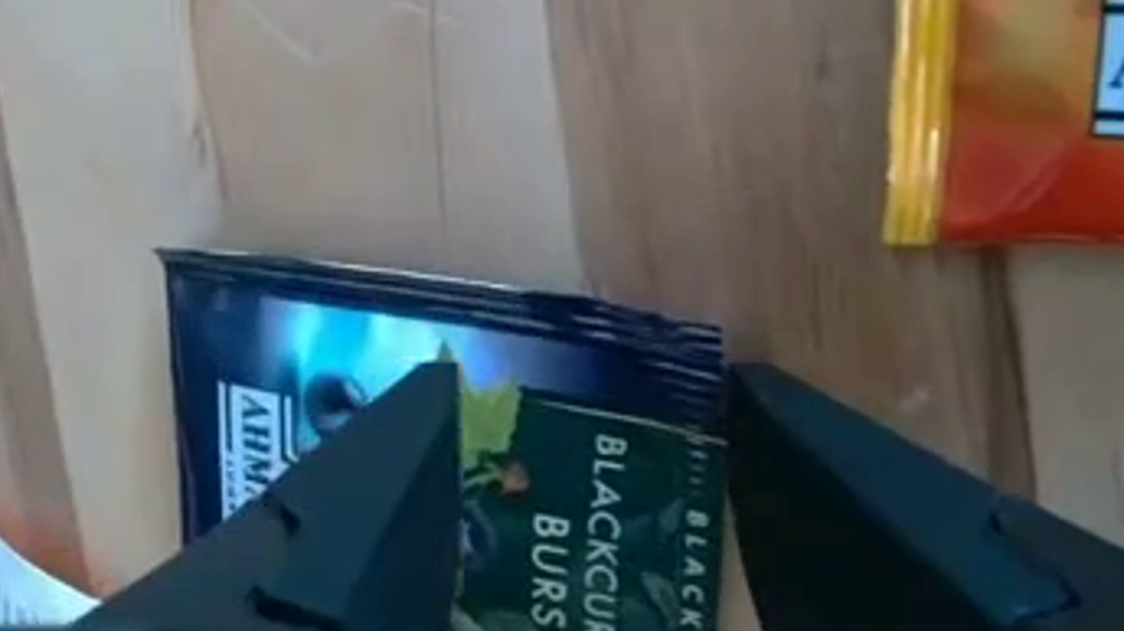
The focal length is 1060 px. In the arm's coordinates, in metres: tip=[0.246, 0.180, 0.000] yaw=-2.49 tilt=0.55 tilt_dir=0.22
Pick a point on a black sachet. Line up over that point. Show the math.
Black sachet: pixel (485, 514)
Where the gripper would land: (629, 391)
Gap right in the image ≈ -0.017 m
Gap up in the image ≈ -0.017 m
Image right, in the arm's axes = (cos(yaw), sin(yaw)) = (cos(-2.49), sin(-2.49)) = (-0.795, -0.606)
Image up, in the arm's axes = (-sin(yaw), cos(yaw)) = (0.606, -0.795)
Move = gap right * image right + gap up * image up = -0.017 * (-0.795, -0.606) + (-0.017) * (0.606, -0.795) = (0.003, 0.024) m
New position = tip + move = (0.246, 0.180) + (0.003, 0.024) = (0.249, 0.204) m
Length of the move = sqrt(0.003^2 + 0.024^2) = 0.024 m
Lined up before moving (within 0.02 m)? 0.024 >= 0.02, so no
